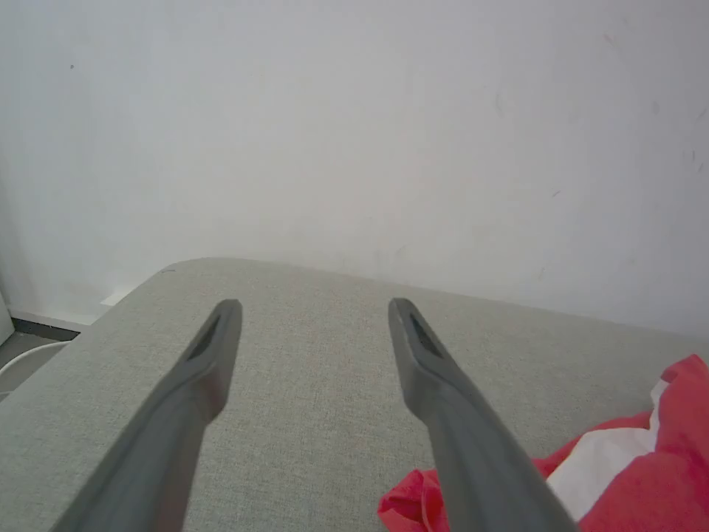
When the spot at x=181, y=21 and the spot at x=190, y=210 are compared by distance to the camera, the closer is the spot at x=181, y=21.
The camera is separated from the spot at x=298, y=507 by 20.5 cm.
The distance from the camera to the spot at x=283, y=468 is 22.3 cm.
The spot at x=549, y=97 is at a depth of 49.0 cm.
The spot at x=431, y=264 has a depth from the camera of 62.3 cm.
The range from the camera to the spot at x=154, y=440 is 5.9 cm.
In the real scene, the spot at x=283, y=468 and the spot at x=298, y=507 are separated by 2.5 cm, point to point.
